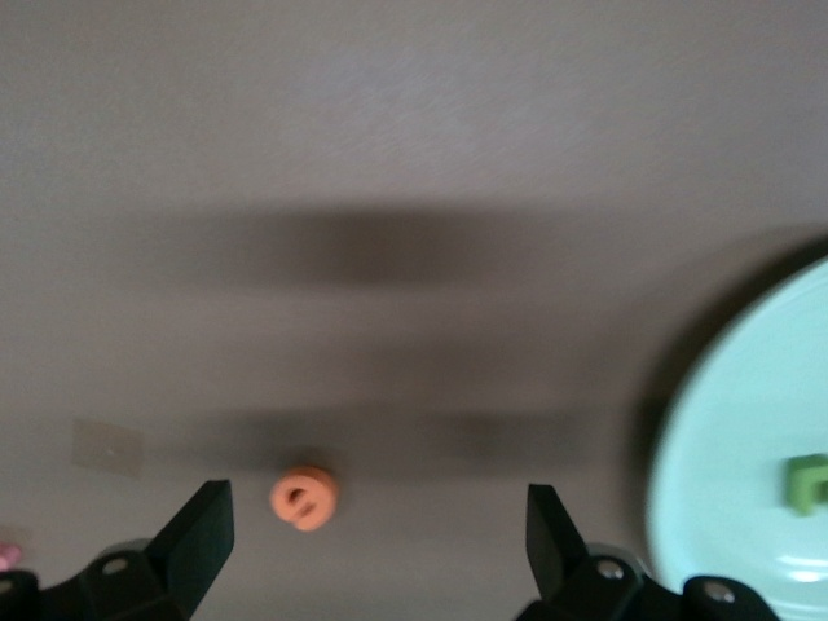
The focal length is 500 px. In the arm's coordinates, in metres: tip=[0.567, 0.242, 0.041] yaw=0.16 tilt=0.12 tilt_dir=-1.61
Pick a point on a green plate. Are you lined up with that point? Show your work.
Green plate: pixel (751, 441)
Where the gripper would land: (392, 429)
Error right in the picture ~ 0.145 m
Error up in the picture ~ -0.003 m
Picture right, in the arm's axes = (cos(yaw), sin(yaw)) = (cos(0.16), sin(0.16)) = (0.987, 0.159)
Picture up, in the arm's axes = (-sin(yaw), cos(yaw)) = (-0.159, 0.987)
Move = error right * picture right + error up * picture up = 0.145 * (0.987, 0.159) + (-0.003) * (-0.159, 0.987) = (0.144, 0.020) m
New position = tip + move = (0.567, 0.242) + (0.144, 0.020) = (0.711, 0.262) m
Distance to move = sqrt(0.144**2 + 0.020**2) = 0.145 m
Lined up (within 0.02 m)? 0.145 >= 0.02, so no
